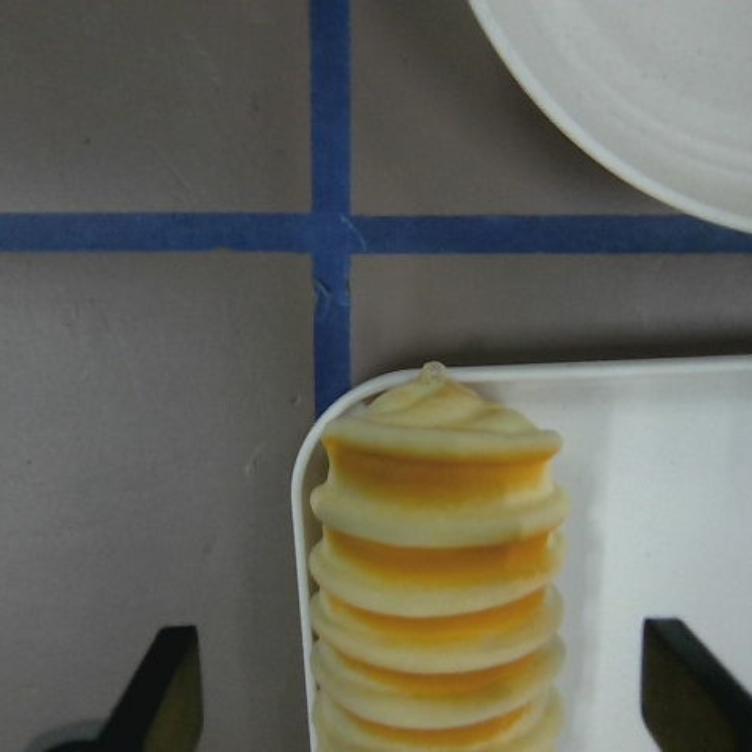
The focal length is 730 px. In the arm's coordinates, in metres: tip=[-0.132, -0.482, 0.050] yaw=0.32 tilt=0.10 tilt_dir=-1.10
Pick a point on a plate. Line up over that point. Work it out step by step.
Plate: at (719, 105)
Spot straight below the gripper: (413, 623)
Offset right in the image ≈ 0.079 m
Offset up in the image ≈ 0.115 m
Image right, in the arm's axes = (cos(yaw), sin(yaw)) = (cos(0.32), sin(0.32)) = (0.949, 0.315)
Image up, in the arm's axes = (-sin(yaw), cos(yaw)) = (-0.315, 0.949)
Move = offset right * image right + offset up * image up = 0.079 * (0.949, 0.315) + 0.115 * (-0.315, 0.949) = (0.039, 0.134) m
New position = tip + move = (-0.132, -0.482) + (0.039, 0.134) = (-0.093, -0.348) m
Distance to move = sqrt(0.039^2 + 0.134^2) = 0.140 m
Lined up already (within 0.02 m)? 0.140 >= 0.02, so no
